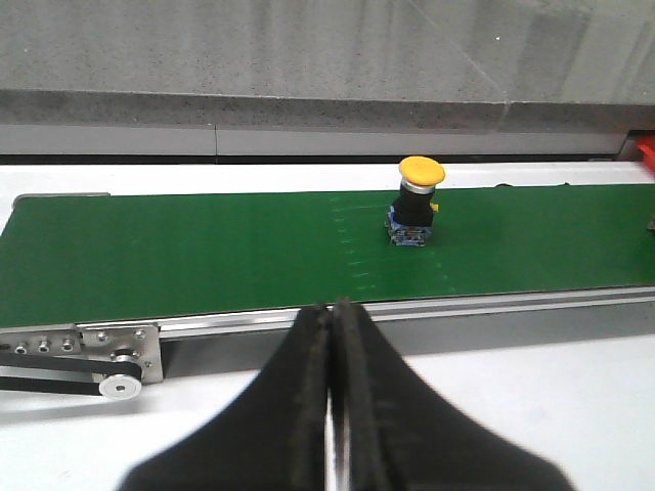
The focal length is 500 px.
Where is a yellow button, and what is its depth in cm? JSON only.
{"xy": [422, 171], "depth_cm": 40.9}
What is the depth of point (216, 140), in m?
0.635
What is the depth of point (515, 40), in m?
0.869
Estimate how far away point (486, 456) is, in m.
0.062
